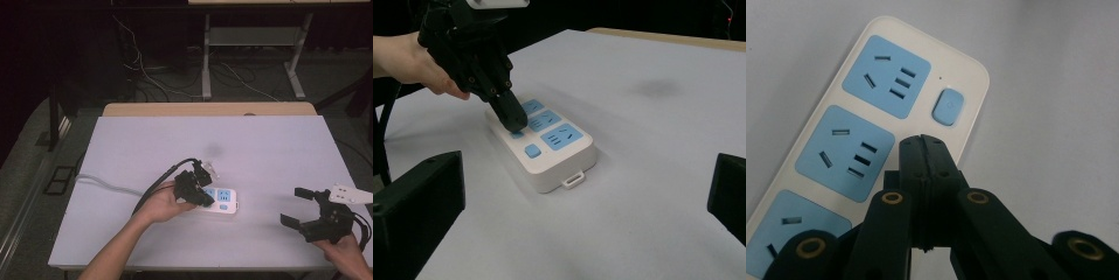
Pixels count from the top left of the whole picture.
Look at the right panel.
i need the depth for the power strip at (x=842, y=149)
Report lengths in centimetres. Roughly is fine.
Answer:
11 centimetres
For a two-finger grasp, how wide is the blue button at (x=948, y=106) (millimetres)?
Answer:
12 millimetres
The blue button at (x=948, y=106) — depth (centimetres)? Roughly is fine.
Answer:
12 centimetres
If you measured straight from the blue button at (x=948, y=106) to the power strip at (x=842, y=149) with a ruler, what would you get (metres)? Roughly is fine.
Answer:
0.05 metres
